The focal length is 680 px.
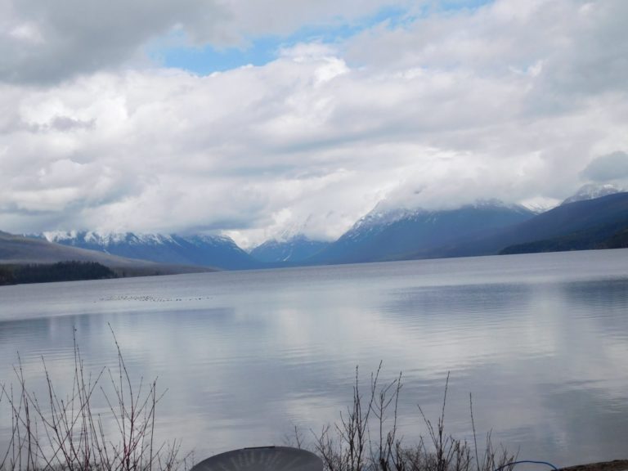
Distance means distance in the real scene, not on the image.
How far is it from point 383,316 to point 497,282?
113ft

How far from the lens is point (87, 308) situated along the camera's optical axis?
236ft

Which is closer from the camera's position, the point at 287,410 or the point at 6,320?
the point at 287,410

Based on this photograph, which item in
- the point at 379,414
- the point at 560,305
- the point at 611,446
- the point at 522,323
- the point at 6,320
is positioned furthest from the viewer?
the point at 6,320

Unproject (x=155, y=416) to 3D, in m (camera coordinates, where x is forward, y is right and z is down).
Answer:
(17.33, -4.06, 4.65)

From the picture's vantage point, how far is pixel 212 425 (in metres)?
16.2

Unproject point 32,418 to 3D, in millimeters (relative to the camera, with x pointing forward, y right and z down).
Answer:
(18297, -7630, 4950)

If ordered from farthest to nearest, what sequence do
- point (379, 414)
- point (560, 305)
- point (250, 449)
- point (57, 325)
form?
point (57, 325) → point (560, 305) → point (379, 414) → point (250, 449)

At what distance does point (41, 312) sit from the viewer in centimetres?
6844

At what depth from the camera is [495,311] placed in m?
40.4

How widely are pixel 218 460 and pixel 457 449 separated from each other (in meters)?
2.33

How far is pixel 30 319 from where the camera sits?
5906cm

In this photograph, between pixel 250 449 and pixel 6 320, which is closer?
pixel 250 449

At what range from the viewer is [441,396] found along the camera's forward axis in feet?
58.5

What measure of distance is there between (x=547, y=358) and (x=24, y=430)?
16.2 metres

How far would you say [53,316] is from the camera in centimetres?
6191

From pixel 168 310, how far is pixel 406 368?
1654 inches

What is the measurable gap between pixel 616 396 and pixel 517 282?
5475 cm

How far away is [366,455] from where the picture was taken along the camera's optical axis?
504 inches

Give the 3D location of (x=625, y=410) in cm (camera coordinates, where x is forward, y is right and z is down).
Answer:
(1498, 690, 387)

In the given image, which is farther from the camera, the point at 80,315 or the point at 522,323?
the point at 80,315

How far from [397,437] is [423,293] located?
48.0 m

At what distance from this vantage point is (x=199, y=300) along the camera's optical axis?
7675cm
